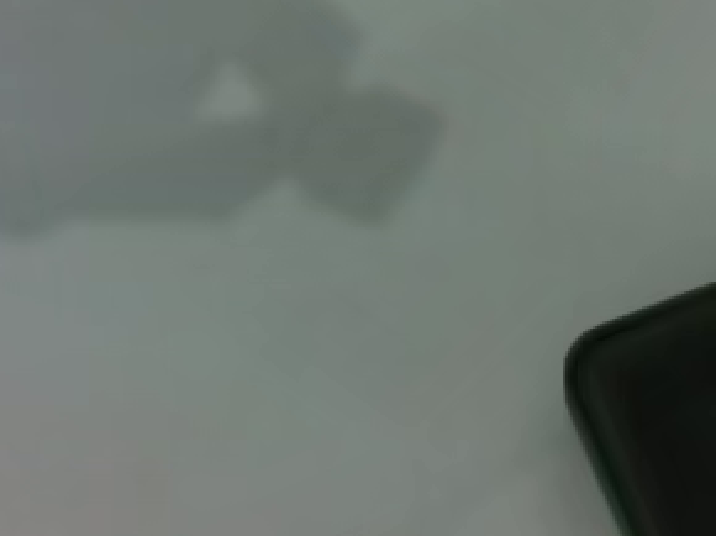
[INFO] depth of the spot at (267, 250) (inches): 11
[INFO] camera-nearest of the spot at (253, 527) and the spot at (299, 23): spot at (253, 527)
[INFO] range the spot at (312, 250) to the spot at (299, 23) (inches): 2
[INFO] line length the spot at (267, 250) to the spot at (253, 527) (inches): 2
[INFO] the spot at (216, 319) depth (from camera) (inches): 11
